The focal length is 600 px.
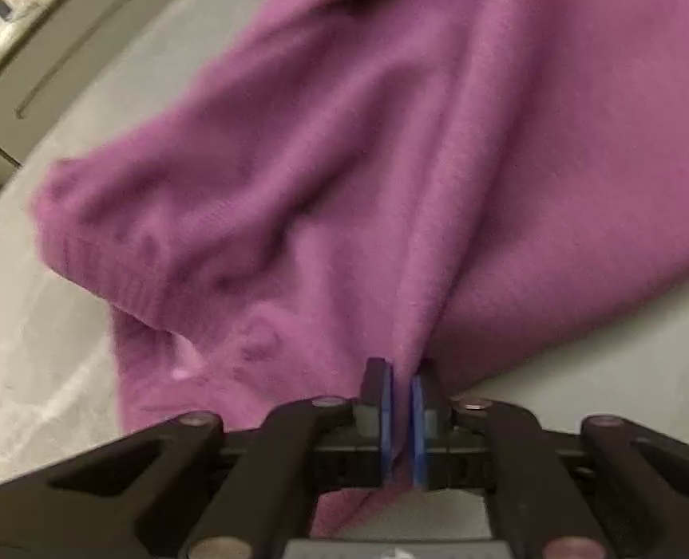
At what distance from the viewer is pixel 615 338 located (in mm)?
146

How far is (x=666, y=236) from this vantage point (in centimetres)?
13.9

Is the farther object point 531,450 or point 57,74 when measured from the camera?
point 57,74

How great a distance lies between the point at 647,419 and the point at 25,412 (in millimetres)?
315

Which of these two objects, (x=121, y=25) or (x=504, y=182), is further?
(x=121, y=25)

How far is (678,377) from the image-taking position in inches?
5.52

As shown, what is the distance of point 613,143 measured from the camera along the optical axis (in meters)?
0.148

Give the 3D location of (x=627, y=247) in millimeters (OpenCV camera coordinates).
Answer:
(72, -8, 141)

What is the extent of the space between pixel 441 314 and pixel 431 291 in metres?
0.010

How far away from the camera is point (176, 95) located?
1.256 ft

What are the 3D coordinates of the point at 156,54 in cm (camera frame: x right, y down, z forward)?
(-15.6, -17.9, 44.8)

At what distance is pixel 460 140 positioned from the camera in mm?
147

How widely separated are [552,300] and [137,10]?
134.3cm

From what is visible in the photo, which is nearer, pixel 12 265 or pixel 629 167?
pixel 629 167

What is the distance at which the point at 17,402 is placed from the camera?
0.320 meters

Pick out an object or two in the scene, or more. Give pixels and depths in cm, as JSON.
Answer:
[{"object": "purple sweater", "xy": [556, 35], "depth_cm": 15.6}, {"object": "ribbed hem", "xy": [116, 274], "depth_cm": 19.6}]

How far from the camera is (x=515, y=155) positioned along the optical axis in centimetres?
15.4

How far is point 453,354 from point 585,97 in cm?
8.0
